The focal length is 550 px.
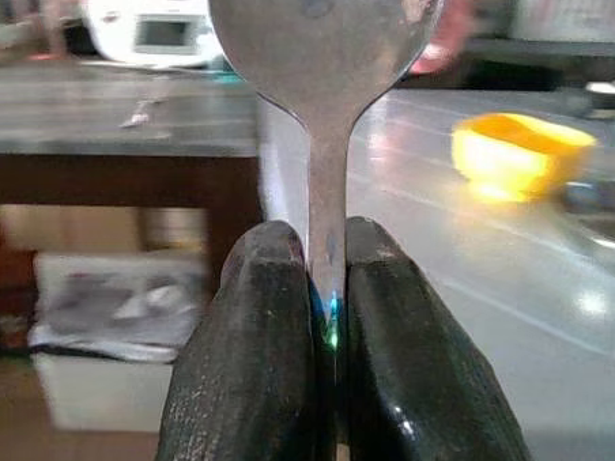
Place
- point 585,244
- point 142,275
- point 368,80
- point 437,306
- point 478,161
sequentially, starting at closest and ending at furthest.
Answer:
point 437,306
point 368,80
point 585,244
point 478,161
point 142,275

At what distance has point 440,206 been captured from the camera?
47.9 cm

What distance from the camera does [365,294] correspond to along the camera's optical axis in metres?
0.07

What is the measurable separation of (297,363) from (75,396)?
1.15 metres

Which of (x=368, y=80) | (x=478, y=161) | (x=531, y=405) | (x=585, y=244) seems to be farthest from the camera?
(x=478, y=161)

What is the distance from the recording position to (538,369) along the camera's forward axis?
0.29 metres

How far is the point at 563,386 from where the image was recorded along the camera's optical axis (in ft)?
0.93

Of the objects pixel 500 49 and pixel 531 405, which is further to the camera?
pixel 500 49

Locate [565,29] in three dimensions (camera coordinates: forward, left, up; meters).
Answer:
(0.926, -0.421, 0.332)

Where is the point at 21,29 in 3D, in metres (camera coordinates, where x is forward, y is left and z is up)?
(1.004, 0.560, 0.394)

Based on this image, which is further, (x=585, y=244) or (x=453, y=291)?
(x=585, y=244)

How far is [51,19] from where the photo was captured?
101.9 cm

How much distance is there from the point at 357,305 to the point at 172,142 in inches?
22.39

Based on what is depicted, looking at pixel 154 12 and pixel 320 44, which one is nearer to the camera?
pixel 320 44

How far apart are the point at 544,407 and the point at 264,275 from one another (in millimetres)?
238

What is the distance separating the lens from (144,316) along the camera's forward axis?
1.05m

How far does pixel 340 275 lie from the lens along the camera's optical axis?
0.08 metres

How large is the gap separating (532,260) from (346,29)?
0.34 m

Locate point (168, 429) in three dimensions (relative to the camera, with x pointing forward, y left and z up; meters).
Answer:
(0.060, 0.015, -0.022)

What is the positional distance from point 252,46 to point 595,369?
10.61 inches

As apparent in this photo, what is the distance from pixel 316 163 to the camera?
10.1 cm

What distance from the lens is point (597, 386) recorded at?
0.939 feet

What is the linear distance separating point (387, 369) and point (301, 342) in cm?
1.0
